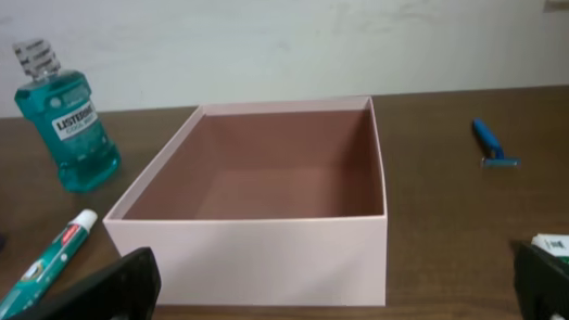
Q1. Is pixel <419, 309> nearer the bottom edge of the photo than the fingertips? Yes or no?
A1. Yes.

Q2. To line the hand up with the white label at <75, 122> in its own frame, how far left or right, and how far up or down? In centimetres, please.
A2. Left: 29.1 centimetres, then down: 7.9 centimetres.

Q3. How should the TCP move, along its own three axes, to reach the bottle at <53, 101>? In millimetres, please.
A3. Left: 301 millimetres, then down: 51 millimetres, then forward: 290 millimetres.

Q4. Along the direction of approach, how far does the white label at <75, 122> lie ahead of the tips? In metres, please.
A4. About 0.299 metres.

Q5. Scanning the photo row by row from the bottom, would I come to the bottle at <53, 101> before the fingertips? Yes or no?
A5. No.

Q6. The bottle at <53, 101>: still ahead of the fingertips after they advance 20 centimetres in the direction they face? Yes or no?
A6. Yes.

